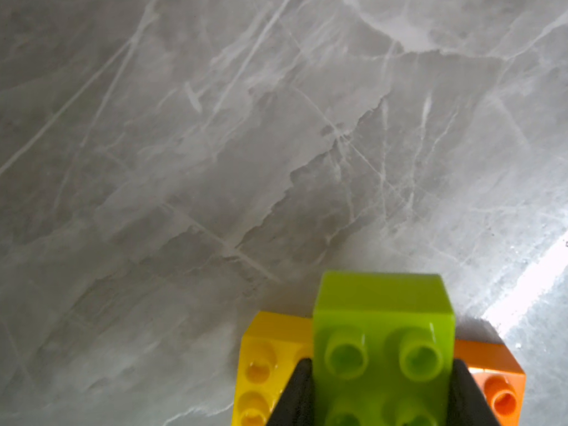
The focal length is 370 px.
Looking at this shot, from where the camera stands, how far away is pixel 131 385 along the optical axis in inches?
6.63

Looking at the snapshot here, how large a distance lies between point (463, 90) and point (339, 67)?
46mm

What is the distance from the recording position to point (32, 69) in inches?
6.18

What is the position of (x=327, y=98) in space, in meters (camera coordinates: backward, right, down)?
(-0.135, 0.016, -0.039)

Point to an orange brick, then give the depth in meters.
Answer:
(496, 390), 0.116 meters

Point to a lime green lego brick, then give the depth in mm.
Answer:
[382,390], 85 mm

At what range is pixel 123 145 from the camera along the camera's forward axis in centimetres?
15.4

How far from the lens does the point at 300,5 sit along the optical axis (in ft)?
0.432

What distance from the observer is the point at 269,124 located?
141 mm

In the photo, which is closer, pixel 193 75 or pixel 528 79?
pixel 528 79

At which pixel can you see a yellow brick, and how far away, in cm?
(260,379), 13.5 cm

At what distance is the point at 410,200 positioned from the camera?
5.25 inches

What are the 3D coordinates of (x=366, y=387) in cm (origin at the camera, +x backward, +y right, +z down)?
(-8.6, 1.9, 3.6)

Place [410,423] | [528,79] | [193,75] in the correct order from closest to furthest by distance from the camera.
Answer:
[410,423] → [528,79] → [193,75]

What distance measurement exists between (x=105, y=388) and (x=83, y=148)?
8.5 centimetres

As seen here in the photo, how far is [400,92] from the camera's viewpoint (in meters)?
0.128

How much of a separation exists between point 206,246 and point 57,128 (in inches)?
2.62

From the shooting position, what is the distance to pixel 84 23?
15.0 cm

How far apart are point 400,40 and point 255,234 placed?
3.38 inches

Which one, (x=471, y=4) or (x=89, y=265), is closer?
(x=471, y=4)
